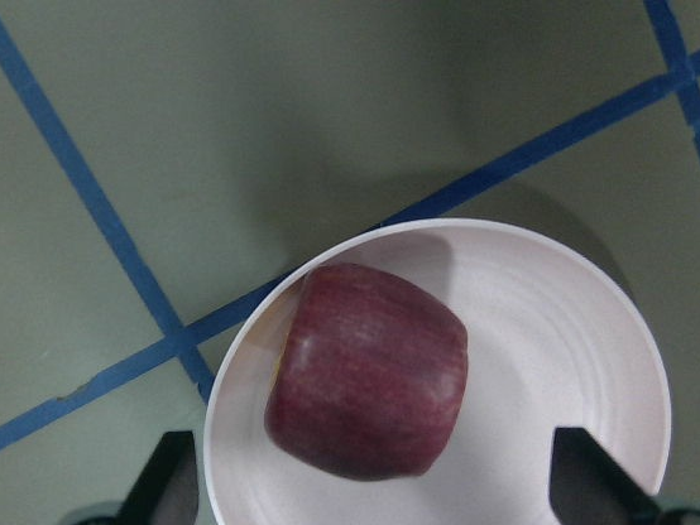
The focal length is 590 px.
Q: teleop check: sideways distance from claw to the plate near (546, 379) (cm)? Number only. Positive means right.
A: 8.3
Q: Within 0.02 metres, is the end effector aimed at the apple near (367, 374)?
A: yes
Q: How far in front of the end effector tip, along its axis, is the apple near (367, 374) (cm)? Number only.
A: 3.1
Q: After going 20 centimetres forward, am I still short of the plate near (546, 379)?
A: no
